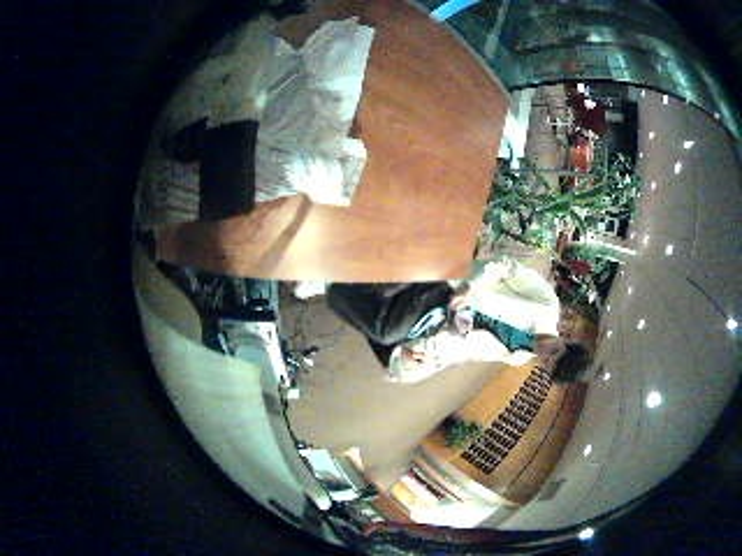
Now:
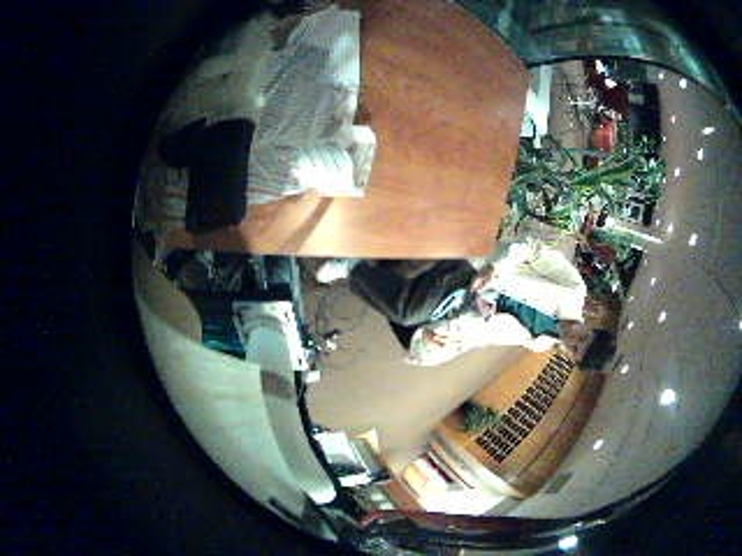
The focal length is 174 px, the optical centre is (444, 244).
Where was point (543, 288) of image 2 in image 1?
[518, 305]
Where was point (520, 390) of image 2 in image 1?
[503, 403]
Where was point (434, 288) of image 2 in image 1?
[412, 306]
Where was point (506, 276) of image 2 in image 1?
[482, 294]
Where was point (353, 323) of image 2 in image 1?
[332, 340]
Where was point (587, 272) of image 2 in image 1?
[564, 284]
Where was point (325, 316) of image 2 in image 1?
[304, 332]
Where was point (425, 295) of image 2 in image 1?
[403, 313]
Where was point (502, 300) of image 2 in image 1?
[478, 317]
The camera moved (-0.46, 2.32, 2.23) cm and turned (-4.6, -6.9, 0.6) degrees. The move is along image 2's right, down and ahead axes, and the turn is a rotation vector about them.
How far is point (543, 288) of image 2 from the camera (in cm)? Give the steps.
Same point in image 1: (518, 305)
Lens distortion: too large to triangulate
Depth ~ 70.1 cm
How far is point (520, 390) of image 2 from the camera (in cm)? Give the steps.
Same point in image 1: (503, 403)
Lens distortion: too large to triangulate
Depth ~ 345.8 cm
